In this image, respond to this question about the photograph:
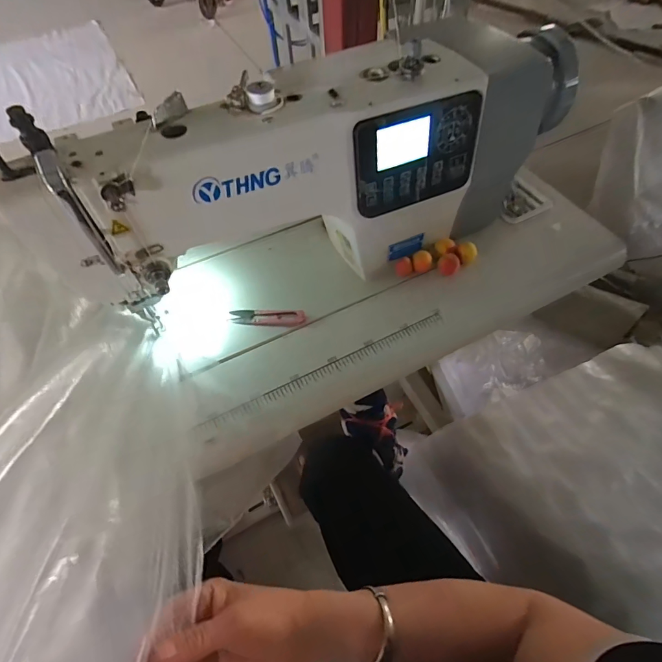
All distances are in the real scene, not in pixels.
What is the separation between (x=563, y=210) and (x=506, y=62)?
22.5 centimetres

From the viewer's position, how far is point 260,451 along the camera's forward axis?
0.467 meters

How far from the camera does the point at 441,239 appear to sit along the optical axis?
0.564m

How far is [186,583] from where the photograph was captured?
1.018 feet

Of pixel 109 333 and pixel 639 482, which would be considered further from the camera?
pixel 639 482

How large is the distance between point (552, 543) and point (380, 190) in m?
0.599

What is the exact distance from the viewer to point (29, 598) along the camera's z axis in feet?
0.884

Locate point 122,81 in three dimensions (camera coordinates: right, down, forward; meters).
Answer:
(-1.070, -1.274, 2.243)

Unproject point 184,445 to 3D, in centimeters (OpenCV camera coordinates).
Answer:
(-15.4, 12.3, 42.9)

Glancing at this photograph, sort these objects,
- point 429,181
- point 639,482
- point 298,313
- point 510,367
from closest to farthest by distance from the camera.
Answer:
1. point 429,181
2. point 298,313
3. point 639,482
4. point 510,367

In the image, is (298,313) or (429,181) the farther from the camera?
(298,313)

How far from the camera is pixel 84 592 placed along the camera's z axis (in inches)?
11.10

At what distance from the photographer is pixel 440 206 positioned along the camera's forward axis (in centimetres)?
51.4

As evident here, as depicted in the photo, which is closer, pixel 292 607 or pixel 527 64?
pixel 292 607

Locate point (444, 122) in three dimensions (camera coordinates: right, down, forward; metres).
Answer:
(0.118, -0.213, 0.425)

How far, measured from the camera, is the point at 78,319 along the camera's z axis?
1.687 ft

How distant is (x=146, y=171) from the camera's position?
35.6 centimetres

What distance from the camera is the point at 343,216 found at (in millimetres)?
459

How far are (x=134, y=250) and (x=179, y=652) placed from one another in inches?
13.08

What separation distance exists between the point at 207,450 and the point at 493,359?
75.6 cm

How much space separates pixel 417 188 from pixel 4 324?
515mm

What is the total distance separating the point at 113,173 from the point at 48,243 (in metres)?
0.082

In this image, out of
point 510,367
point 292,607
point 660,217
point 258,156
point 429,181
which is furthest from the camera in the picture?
point 660,217
